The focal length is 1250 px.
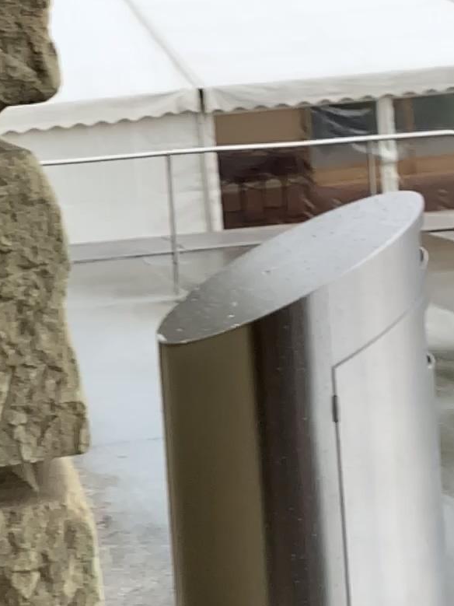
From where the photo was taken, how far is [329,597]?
85.9 inches

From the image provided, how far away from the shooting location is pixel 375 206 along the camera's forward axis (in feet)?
7.38

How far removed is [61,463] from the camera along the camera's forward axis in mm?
1851

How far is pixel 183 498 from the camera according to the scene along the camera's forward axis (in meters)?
2.27

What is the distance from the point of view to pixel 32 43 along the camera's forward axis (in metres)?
1.73

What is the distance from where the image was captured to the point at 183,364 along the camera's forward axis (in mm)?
2230

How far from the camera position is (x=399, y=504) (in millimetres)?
2226

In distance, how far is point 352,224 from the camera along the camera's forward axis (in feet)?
7.42

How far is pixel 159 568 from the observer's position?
4247mm
